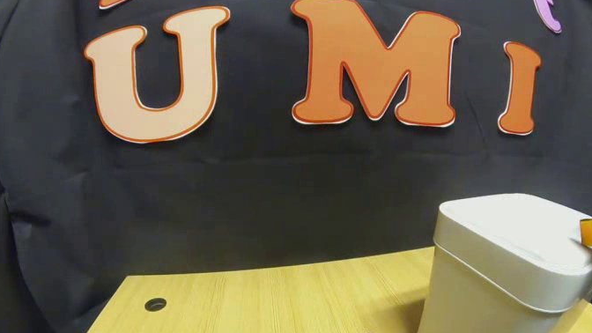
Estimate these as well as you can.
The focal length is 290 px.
(1) Find the distance between pixel (132, 130) and the camera.
Solution: That's 50.6 cm.
(2) How much distance separates the camera from pixel (64, 269)?
Solution: Around 43.3 cm.
(3) What's the depth of pixel (89, 331) in this frame?
Solution: The camera is 35.7 cm from pixel (89, 331).
(4) How far into the scene is pixel (218, 270), counting from the camera?
Solution: 60.2 cm, roughly.
(5) Please compute the straight-line distance between pixel (89, 331) and pixel (132, 130).
Solution: Roughly 47.8 cm in a straight line.
(6) Say the depth of pixel (136, 201).
Solution: Somewhere near 54.3 cm.
(7) How far does the camera sit from pixel (118, 195)?
Solution: 53.4 cm, roughly.
